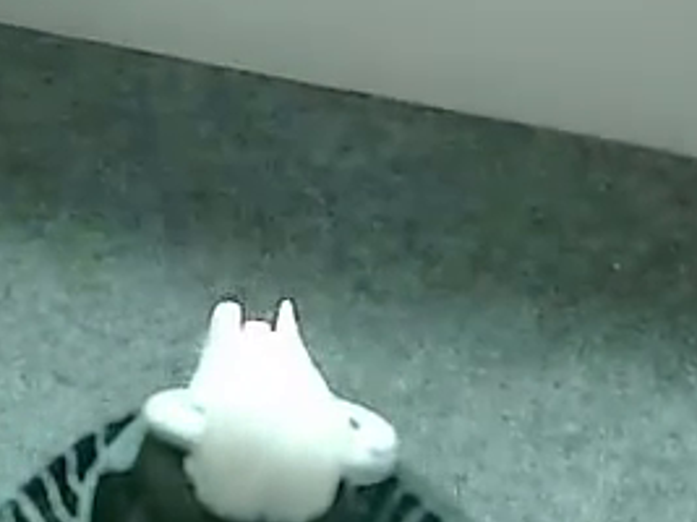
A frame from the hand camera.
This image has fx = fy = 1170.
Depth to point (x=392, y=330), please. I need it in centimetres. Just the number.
42.5
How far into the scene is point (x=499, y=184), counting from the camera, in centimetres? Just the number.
47.2
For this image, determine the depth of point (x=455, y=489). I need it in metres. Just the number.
0.395
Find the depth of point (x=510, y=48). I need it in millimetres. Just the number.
457
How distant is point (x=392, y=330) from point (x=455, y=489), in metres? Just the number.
0.062
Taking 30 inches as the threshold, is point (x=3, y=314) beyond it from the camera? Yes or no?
No
